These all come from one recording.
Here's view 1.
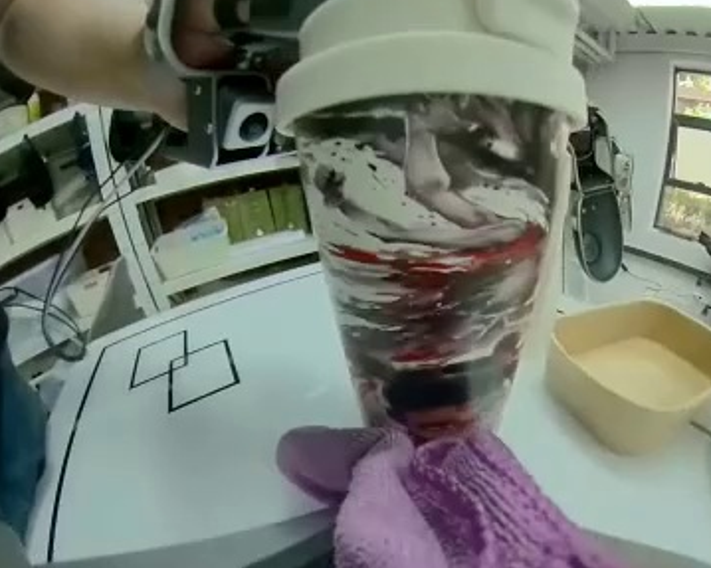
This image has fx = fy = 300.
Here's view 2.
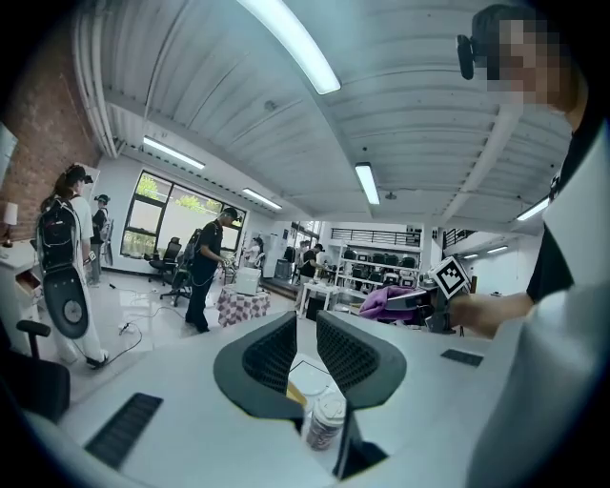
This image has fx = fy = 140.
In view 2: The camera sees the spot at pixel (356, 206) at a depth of 13 feet.
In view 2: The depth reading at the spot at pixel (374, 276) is 11 feet.
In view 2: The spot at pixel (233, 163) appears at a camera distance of 8 feet.
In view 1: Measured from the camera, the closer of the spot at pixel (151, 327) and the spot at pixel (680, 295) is the spot at pixel (151, 327).
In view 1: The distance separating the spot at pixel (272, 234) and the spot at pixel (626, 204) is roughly 12 feet.
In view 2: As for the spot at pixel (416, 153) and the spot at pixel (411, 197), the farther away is the spot at pixel (411, 197).
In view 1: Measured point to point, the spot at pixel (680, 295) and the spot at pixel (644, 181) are 7 feet apart.
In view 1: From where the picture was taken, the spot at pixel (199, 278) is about 5 feet away.
